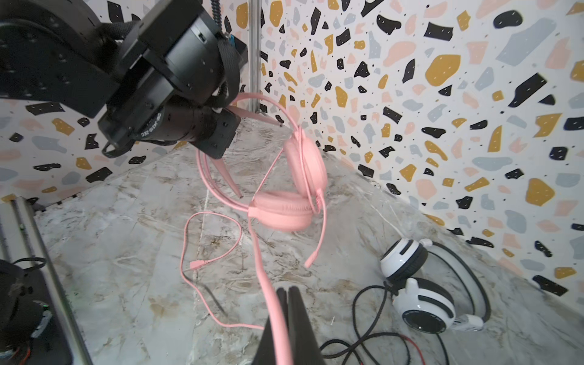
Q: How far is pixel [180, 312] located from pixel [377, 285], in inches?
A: 16 in.
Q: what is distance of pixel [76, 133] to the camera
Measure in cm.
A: 51 cm.
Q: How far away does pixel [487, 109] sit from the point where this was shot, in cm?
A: 44 cm.
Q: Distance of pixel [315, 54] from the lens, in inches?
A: 25 in.
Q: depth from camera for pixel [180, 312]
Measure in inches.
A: 15 in.
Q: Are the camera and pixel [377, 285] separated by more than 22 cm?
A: Yes.
